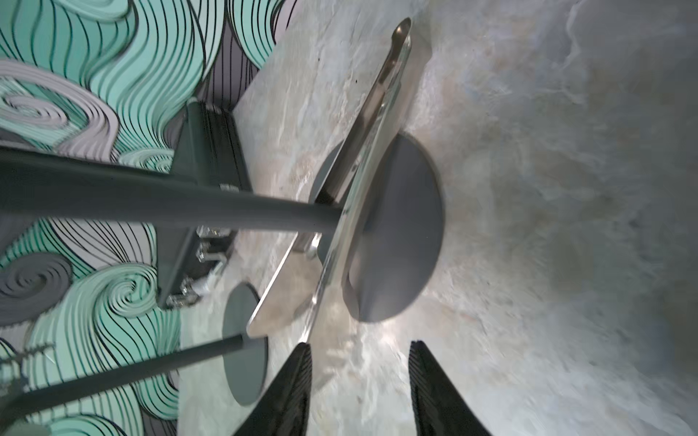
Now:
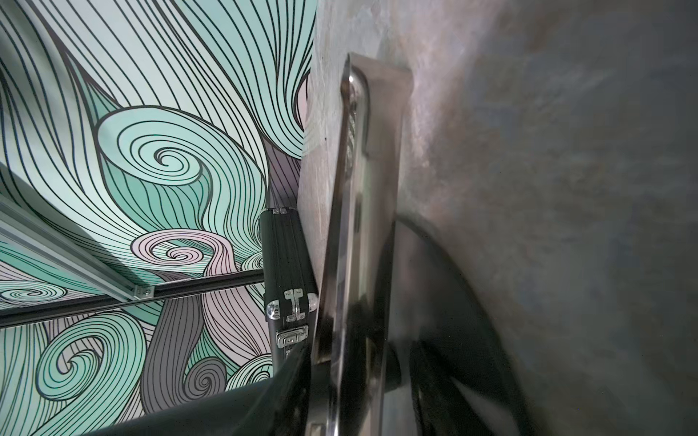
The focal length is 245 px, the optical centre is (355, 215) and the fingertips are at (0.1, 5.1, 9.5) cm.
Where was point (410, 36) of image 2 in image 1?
[437, 28]
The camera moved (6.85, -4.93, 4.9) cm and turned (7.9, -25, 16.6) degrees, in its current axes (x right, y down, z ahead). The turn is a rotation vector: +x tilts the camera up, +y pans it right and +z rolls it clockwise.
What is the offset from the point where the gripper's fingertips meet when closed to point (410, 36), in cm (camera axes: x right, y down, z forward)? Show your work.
Same point in image 1: (437, 28)
Lens distortion: small, but non-square pixels can throw off triangulation
Estimated depth ~ 10.2 cm
Right of the camera ~ 2.3 cm
Down from the camera ~ -6.9 cm
From the fingertips = (right, down, depth) - fingertips = (2.3, -6.9, 10.2) - (0.1, 5.1, 9.5) = (2.2, -12.0, 0.7) cm
Between the fingers? no
